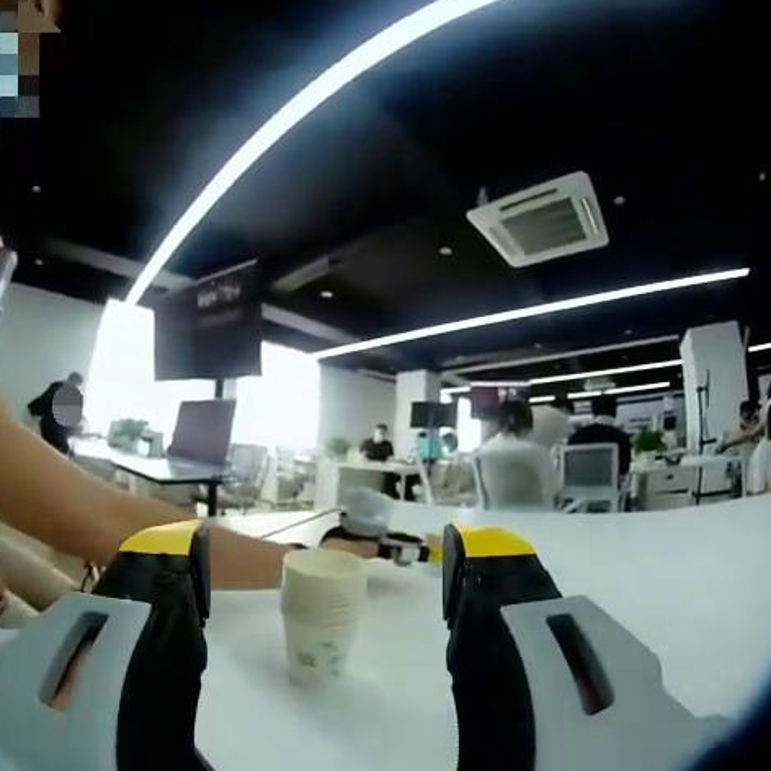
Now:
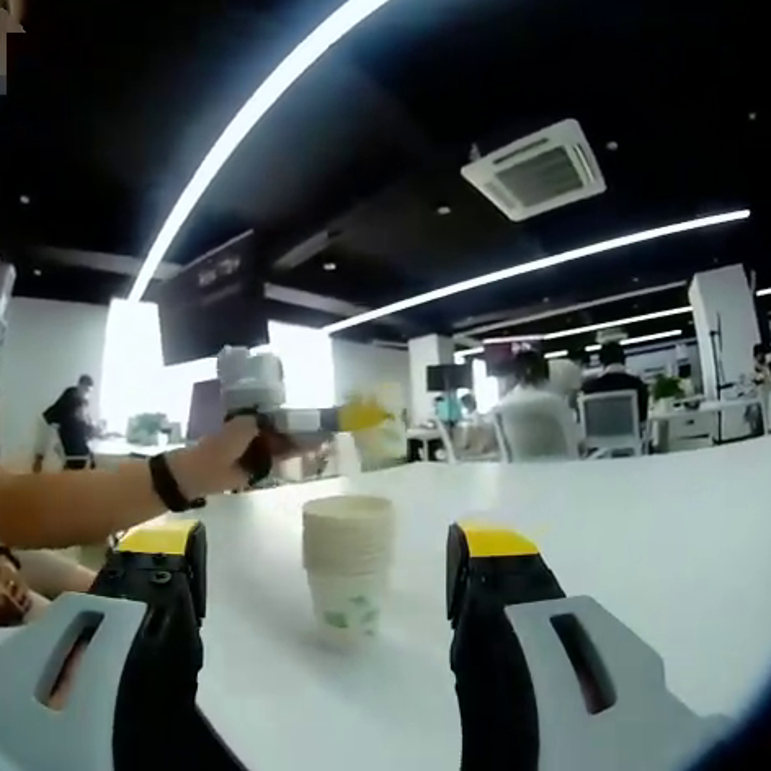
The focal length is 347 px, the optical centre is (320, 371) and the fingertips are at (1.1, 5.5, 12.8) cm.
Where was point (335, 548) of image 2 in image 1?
[310, 600]
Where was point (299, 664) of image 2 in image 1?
[272, 696]
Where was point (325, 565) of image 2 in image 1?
[300, 613]
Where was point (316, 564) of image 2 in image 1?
[291, 610]
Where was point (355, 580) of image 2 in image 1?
[326, 630]
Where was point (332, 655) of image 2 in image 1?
[302, 690]
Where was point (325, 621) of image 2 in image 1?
[297, 660]
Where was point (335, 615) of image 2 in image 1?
[306, 655]
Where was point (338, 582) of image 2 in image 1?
[311, 630]
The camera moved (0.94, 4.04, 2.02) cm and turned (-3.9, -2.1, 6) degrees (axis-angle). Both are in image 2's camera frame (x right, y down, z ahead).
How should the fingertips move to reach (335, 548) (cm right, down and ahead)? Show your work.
Same point in image 1: (310, 600)
Lens distortion: too large to triangulate
Depth by eye ≈ 22.3 cm
Right of the camera ≈ 1.1 cm
Down from the camera ≈ 12.6 cm
Offset = (right, down, depth) − fingertips = (1.1, 12.6, 22.3) − (1.1, 5.5, 12.8) = (0.0, 7.1, 9.5) cm
Between the fingers? no
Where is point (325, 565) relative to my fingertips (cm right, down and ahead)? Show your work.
Same point in image 1: (300, 613)
Lens distortion: too large to triangulate
Depth by eye ≈ 22.4 cm
Right of the camera ≈ 0.4 cm
Down from the camera ≈ 14.2 cm
Offset = (right, down, depth) − fingertips = (0.4, 14.2, 22.4) − (1.1, 5.5, 12.8) = (-0.7, 8.7, 9.6) cm
Between the fingers? no
